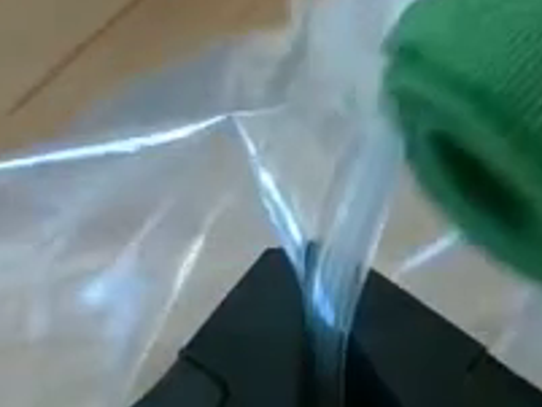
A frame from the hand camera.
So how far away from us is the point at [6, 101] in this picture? Roughly 26.8 cm.
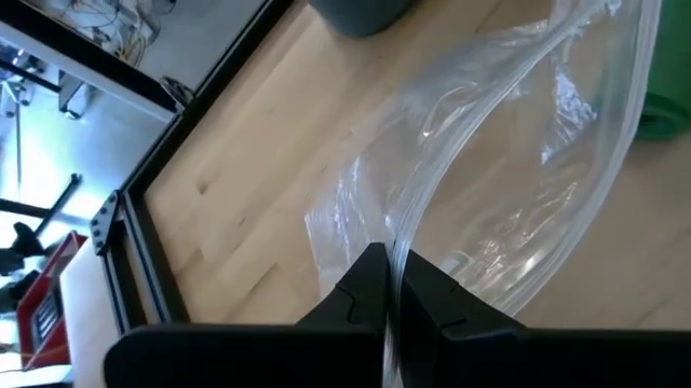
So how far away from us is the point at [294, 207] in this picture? Roughly 31.3 cm.
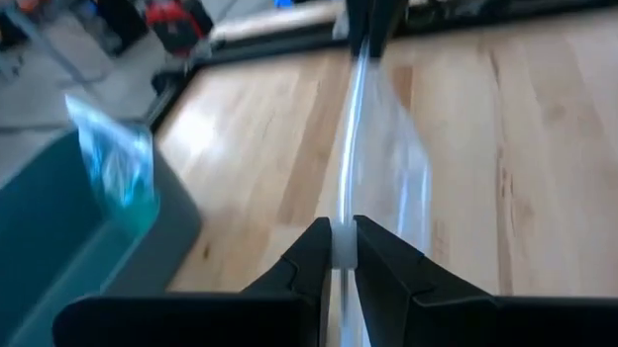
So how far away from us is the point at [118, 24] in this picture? Roughly 316.4 cm.
